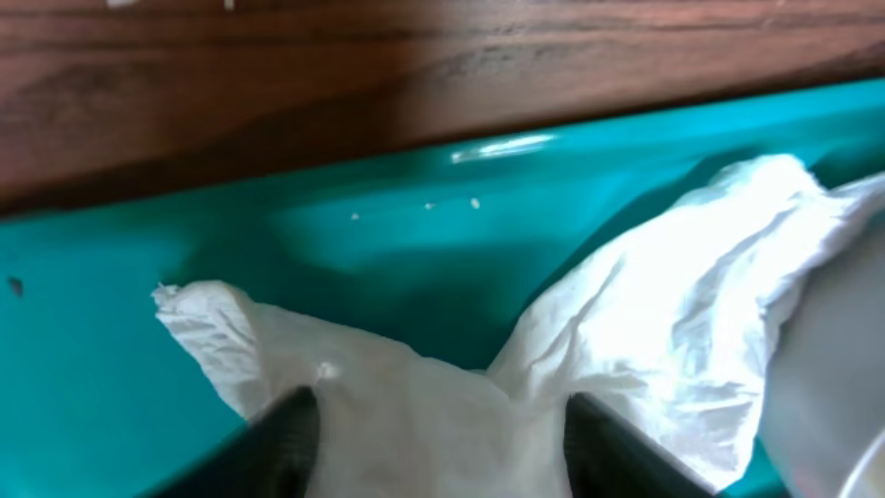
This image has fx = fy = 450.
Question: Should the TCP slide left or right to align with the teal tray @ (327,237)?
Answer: left

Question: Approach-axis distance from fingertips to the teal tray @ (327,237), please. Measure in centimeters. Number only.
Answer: 2.7

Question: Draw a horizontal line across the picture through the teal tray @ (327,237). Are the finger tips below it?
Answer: yes

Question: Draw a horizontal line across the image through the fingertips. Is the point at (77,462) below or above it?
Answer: below

